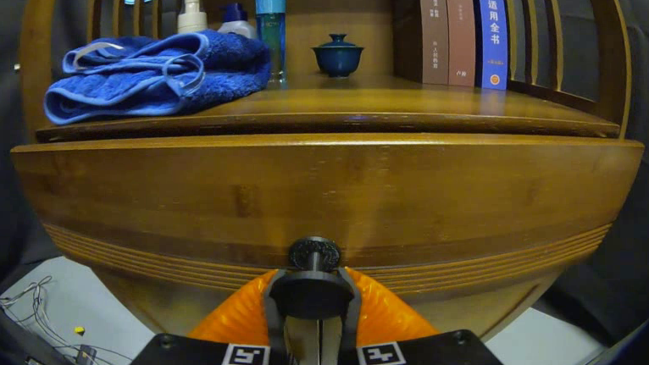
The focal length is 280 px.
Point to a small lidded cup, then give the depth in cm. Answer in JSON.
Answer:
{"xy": [338, 54], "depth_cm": 31.6}

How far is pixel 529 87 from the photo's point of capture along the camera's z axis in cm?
25.0

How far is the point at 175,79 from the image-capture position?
130mm

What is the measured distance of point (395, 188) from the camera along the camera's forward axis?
12.5 centimetres

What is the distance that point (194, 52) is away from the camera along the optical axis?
0.512ft

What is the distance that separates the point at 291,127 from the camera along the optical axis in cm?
13.2

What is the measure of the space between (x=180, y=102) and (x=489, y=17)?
0.349 metres

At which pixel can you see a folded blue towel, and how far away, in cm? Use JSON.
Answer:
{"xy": [157, 73], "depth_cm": 14.1}

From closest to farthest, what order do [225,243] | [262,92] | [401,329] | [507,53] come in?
[401,329] < [225,243] < [262,92] < [507,53]

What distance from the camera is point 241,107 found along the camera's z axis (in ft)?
0.502

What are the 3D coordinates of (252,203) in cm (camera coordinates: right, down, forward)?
(-3.4, 1.2, 13.0)

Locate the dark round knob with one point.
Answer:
(313, 254)

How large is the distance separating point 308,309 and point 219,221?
6.8cm

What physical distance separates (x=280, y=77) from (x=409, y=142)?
0.896ft

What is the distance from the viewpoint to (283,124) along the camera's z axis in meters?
0.132

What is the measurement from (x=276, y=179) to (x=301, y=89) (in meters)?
0.143

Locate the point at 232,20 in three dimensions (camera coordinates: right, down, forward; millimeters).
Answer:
(-124, -250, 300)

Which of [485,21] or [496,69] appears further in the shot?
[496,69]

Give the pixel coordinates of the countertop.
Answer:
(358, 102)

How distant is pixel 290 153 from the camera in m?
0.118

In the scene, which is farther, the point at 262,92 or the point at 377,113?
the point at 262,92
